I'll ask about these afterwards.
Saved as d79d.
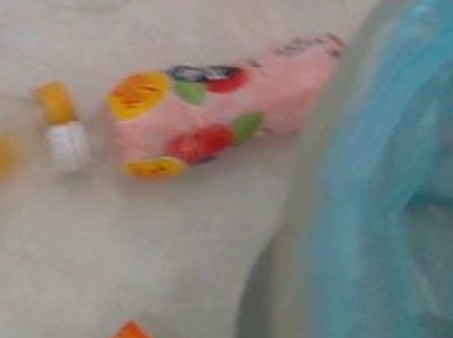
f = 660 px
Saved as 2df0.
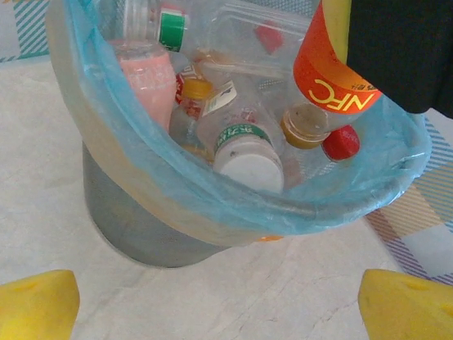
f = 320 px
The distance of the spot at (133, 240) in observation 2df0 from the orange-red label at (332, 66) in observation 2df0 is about 238 mm.
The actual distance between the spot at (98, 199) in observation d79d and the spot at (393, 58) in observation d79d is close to 298 mm.
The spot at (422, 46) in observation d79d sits 176 mm from the camera.
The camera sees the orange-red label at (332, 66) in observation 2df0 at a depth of 169 mm.
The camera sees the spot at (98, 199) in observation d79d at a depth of 439 mm.
